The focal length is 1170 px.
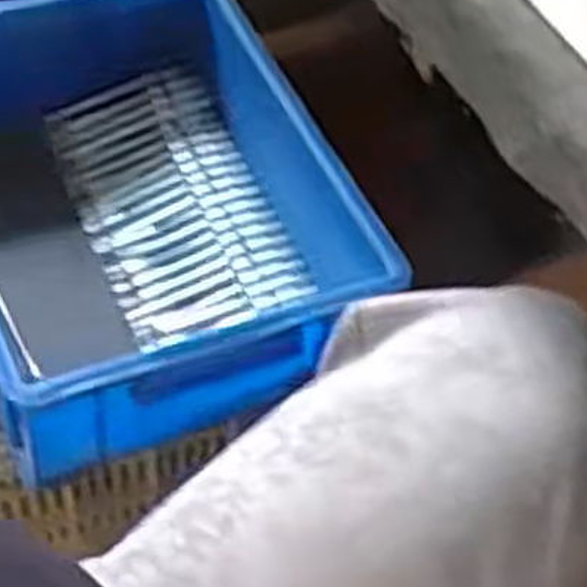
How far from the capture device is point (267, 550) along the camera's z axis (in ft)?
1.81

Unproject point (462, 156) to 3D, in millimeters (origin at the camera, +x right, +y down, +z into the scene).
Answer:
(154, -125, 1074)

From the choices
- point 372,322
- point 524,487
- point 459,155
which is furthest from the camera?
point 459,155

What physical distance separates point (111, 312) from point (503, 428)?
0.33 metres

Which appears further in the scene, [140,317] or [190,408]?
[140,317]

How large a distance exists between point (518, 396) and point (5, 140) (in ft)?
1.51

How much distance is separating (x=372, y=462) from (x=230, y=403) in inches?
6.76

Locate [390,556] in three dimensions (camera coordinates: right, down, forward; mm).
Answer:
(45, 124, 564)

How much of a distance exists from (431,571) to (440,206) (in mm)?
593

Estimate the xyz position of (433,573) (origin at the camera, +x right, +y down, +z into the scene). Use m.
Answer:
(0.066, 0.132, 0.569)

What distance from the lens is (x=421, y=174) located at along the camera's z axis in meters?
1.10

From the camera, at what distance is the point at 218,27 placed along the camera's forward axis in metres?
0.81

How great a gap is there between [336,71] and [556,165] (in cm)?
49.6

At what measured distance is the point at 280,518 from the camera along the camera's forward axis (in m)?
0.56

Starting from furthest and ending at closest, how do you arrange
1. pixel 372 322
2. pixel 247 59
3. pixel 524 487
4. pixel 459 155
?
pixel 459 155
pixel 247 59
pixel 372 322
pixel 524 487

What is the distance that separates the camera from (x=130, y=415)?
2.307 feet

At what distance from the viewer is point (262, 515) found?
570 millimetres

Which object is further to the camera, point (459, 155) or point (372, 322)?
point (459, 155)

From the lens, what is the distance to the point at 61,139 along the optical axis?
35.16 inches

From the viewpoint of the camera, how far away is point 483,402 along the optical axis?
607 mm

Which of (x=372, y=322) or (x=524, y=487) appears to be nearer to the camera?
(x=524, y=487)

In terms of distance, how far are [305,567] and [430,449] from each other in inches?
3.38

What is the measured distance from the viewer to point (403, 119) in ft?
3.50
